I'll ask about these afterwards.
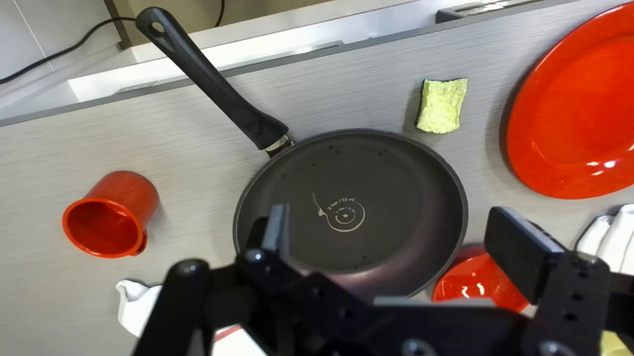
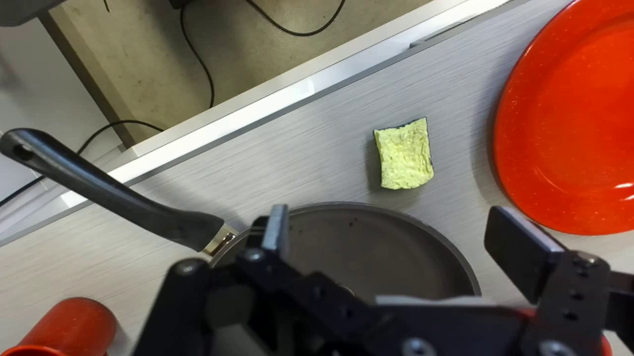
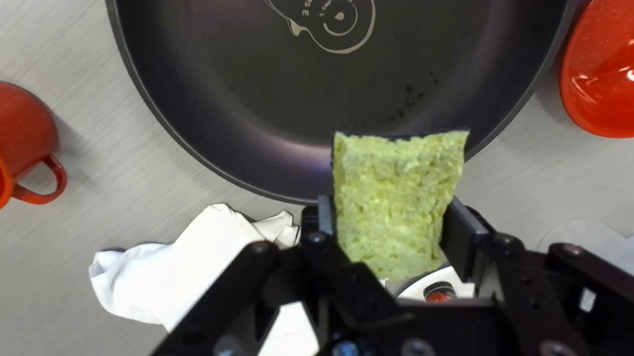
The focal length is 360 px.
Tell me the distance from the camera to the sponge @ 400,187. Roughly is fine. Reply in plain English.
The camera is 144mm from the sponge @ 400,187.
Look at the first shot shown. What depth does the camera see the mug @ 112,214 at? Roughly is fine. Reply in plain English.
The mug @ 112,214 sits about 498mm away.
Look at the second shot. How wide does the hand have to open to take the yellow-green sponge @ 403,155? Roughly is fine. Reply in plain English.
My estimate is 50mm.
